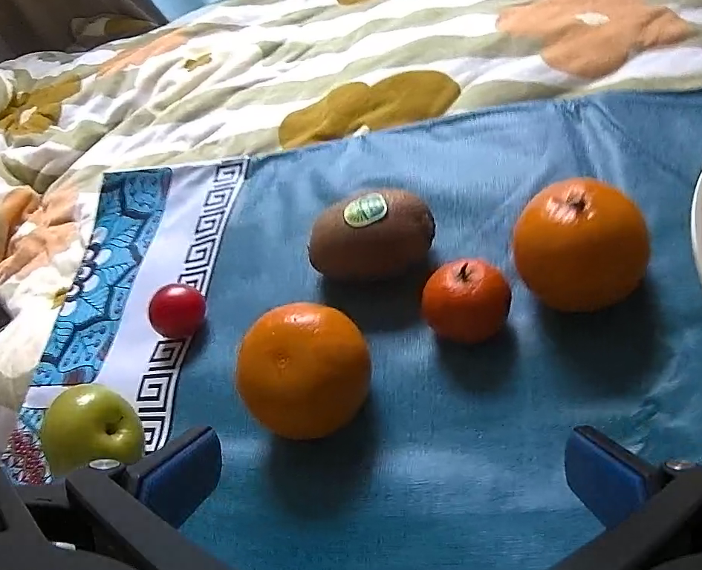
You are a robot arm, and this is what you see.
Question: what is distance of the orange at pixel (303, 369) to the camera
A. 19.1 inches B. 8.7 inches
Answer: B

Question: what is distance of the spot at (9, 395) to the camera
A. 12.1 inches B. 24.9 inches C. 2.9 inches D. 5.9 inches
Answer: B

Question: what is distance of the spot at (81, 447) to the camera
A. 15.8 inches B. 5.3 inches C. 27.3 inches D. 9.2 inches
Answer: D

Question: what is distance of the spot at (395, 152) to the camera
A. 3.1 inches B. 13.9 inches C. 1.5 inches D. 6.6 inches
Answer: B

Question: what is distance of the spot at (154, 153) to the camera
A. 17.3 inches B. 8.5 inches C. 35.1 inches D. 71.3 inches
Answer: C

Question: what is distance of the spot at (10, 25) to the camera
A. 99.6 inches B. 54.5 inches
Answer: B

